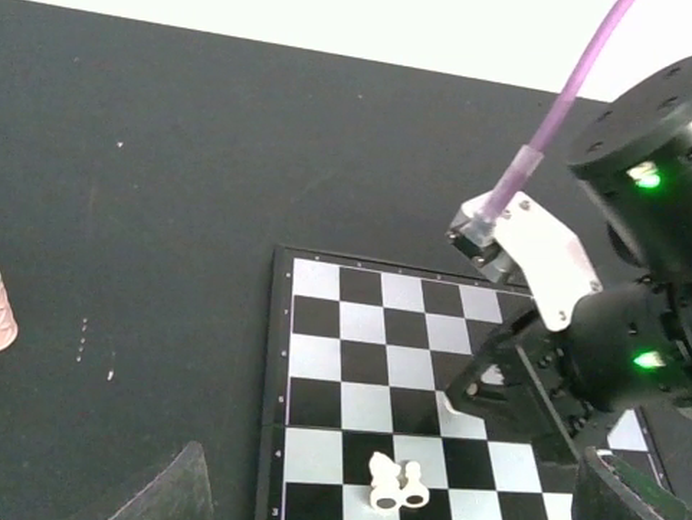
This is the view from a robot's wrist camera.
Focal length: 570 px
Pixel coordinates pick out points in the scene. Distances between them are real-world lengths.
measured distance the spot at pixel x=297, y=121 to the spot at pixel x=538, y=193 - 253 millimetres
the spot at pixel x=233, y=349 depth value - 363 millimetres
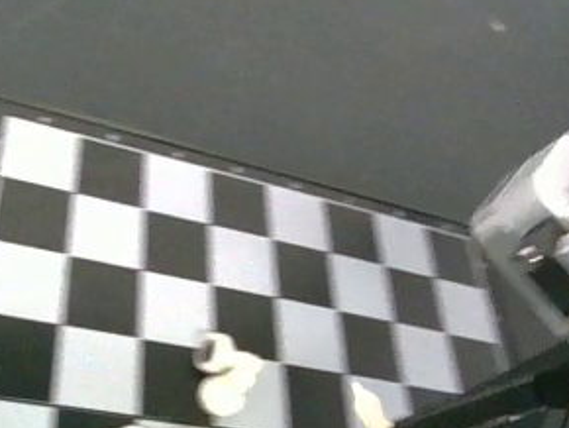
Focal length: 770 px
measured distance the spot at pixel x=293, y=12 to the spot at pixel x=22, y=152 - 241 millimetres
the spot at pixel x=293, y=12 depth value - 503 millimetres
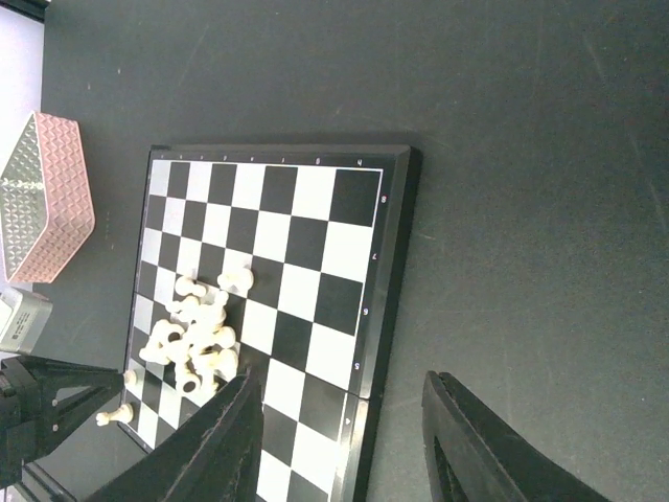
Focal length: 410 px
measured distance the spot at pixel x=91, y=483 to the spot at pixel x=171, y=33 - 508 millimetres
the spot at pixel x=171, y=33 depth value - 404 millimetres
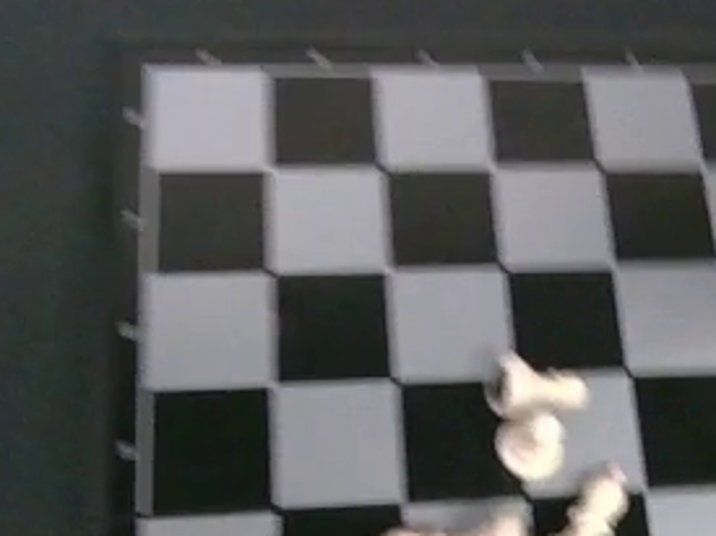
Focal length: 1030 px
measured distance the spot at pixel x=376, y=201 to the spot at pixel x=298, y=516 - 90 millimetres
the spot at pixel x=652, y=128 depth value - 301 millimetres
